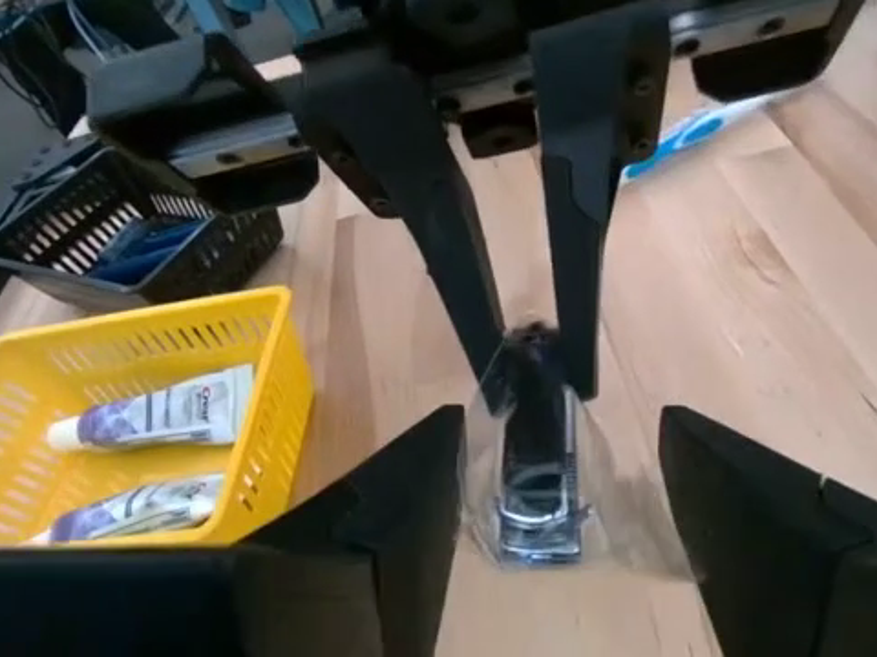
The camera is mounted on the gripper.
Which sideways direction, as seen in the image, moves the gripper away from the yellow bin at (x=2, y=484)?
right
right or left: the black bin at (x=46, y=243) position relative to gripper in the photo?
left
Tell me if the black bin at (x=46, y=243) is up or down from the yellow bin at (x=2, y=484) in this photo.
up
